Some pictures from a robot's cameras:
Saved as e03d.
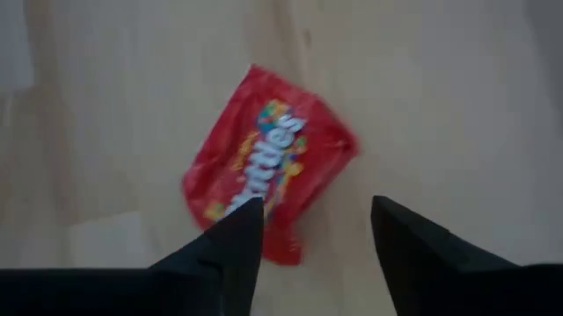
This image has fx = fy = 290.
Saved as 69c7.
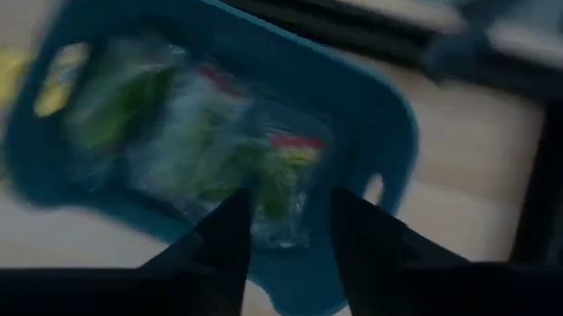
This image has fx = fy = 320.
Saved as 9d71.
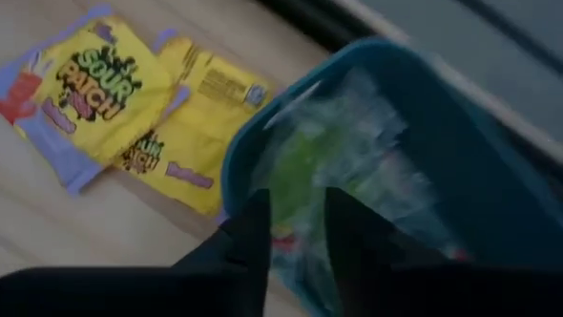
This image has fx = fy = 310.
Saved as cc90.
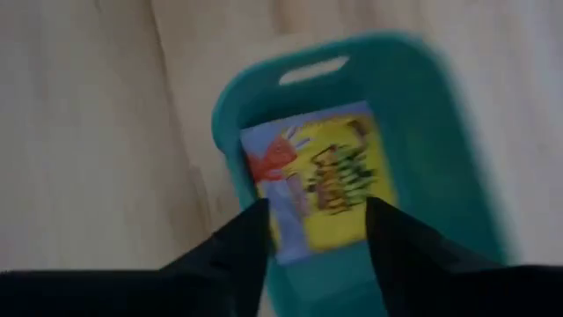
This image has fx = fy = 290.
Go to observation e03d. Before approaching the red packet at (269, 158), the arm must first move 0.018 m left and 0.011 m up.
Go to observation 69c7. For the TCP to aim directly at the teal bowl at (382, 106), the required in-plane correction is 0.045 m right and 0.024 m up.
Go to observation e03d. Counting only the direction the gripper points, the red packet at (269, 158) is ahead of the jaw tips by 0.024 m.
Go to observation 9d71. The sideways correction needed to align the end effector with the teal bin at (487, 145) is 0.085 m right.
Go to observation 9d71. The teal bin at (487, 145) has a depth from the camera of 0.131 m.
